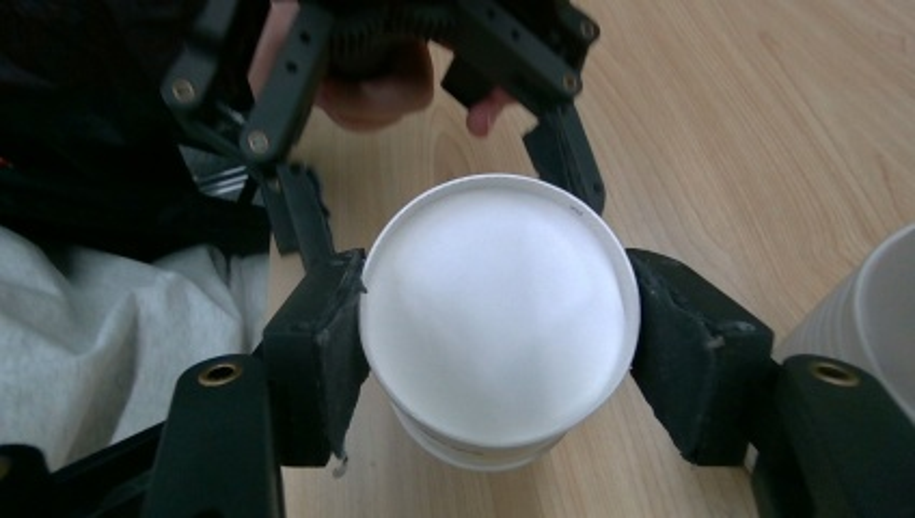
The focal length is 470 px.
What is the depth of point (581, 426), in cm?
20.6
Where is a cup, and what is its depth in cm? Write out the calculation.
Location: (499, 303)
Opposite edges: (391, 400), (603, 222)
Size in the image = √((603 - 391)² + (400 - 222)²) = 277 px
True size ≈ 5.1 cm
Depth = focal length × true size / size in the image = 470 × 5.1 / 277 = 8.7 cm
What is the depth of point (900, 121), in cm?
25.1
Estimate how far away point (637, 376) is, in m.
0.09
